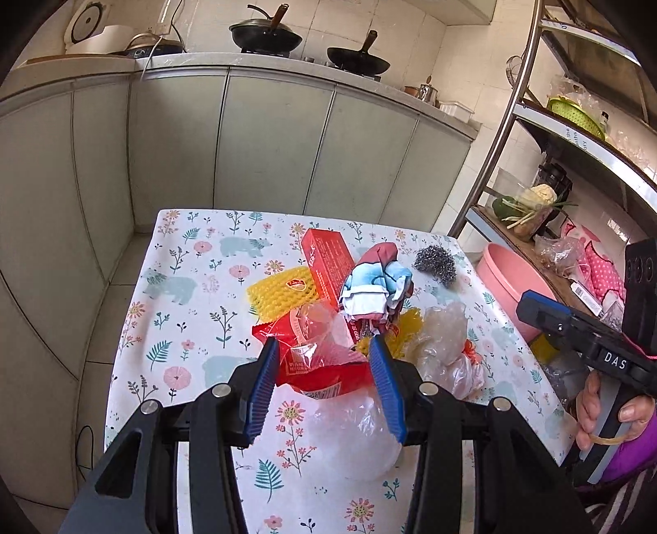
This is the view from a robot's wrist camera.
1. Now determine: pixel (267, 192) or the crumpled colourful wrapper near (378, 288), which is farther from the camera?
pixel (267, 192)
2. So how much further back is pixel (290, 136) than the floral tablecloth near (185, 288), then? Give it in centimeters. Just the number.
61.4
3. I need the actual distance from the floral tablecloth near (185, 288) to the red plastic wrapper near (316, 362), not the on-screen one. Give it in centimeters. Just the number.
17.6
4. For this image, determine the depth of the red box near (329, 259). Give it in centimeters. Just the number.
26.0
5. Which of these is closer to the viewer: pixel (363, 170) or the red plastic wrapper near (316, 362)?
red plastic wrapper near (316, 362)
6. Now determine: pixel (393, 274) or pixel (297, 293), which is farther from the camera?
pixel (297, 293)
